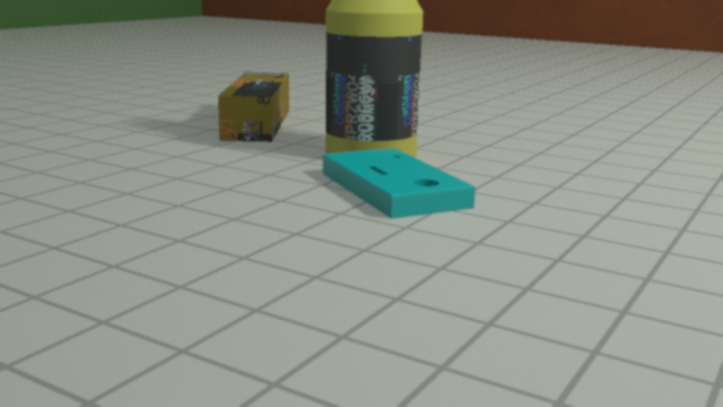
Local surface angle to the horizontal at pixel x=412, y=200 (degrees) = 90
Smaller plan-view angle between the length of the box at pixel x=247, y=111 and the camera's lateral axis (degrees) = 89
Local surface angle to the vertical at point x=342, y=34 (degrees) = 1
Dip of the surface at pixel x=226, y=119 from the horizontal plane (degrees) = 90
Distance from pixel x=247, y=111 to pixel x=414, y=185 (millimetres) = 175
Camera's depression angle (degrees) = 17
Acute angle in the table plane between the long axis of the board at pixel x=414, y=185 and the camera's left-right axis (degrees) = 65
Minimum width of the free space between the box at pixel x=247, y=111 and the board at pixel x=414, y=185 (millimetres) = 87
